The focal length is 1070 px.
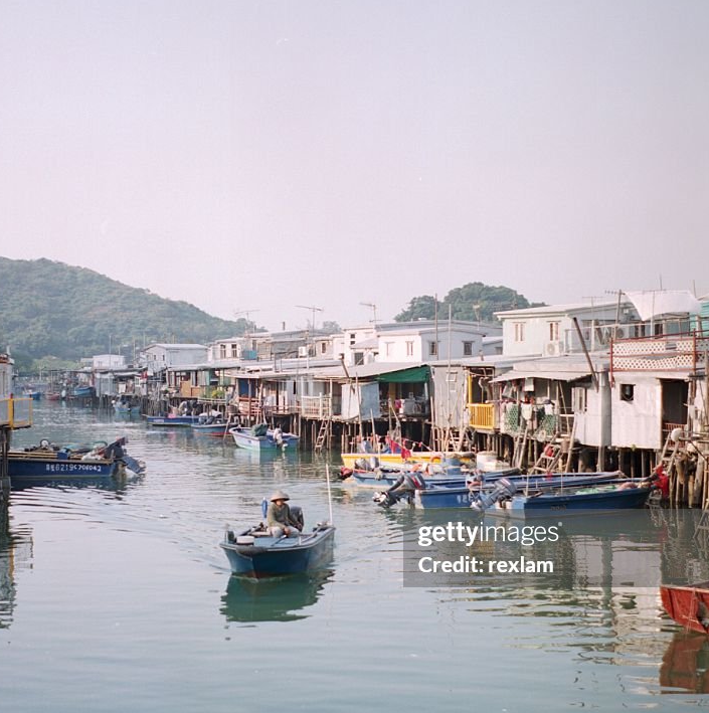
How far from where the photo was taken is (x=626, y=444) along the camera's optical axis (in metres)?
32.3

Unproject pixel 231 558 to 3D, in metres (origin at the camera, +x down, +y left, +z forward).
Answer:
(3.88, 2.36, 20.41)

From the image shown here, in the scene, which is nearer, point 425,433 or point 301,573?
point 301,573

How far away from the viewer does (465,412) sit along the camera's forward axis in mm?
44595

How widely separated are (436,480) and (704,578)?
1123 cm

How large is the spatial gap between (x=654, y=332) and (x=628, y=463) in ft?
21.5

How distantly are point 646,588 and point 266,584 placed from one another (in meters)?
7.16

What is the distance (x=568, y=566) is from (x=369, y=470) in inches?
585

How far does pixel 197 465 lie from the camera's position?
4597cm

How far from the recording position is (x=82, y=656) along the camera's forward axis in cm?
1526

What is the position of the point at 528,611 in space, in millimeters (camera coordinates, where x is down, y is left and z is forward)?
(4385, -2980, 18437)

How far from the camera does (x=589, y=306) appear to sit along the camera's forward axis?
4352cm

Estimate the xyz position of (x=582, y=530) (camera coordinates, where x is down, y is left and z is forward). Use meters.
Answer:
(4.37, -5.72, 27.06)

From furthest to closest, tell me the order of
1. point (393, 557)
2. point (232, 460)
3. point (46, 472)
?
1. point (232, 460)
2. point (46, 472)
3. point (393, 557)

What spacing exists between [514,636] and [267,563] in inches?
213

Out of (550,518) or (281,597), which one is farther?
(550,518)

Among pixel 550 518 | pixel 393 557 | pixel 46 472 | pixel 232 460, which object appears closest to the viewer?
pixel 393 557

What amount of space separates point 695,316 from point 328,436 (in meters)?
23.7

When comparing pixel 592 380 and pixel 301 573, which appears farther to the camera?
pixel 592 380

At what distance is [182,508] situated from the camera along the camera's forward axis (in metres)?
31.7

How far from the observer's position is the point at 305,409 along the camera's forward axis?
56273mm

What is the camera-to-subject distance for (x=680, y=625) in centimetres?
1693

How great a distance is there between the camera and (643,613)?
1821cm
